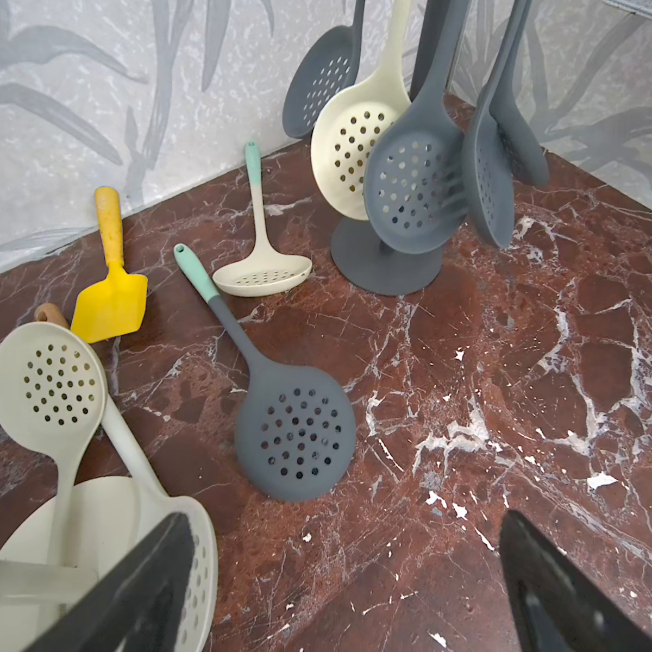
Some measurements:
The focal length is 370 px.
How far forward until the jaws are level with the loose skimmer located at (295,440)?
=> Roughly 160 millimeters
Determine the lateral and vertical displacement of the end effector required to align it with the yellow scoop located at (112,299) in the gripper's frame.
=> 245 millimeters to the left; 62 millimeters down
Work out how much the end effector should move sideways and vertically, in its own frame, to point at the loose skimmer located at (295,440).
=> 42 millimeters to the left; 122 millimeters down
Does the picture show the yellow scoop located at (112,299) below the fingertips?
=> No
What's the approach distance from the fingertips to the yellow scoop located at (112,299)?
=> Roughly 287 millimeters
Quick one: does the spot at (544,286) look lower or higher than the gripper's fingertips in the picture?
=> Higher
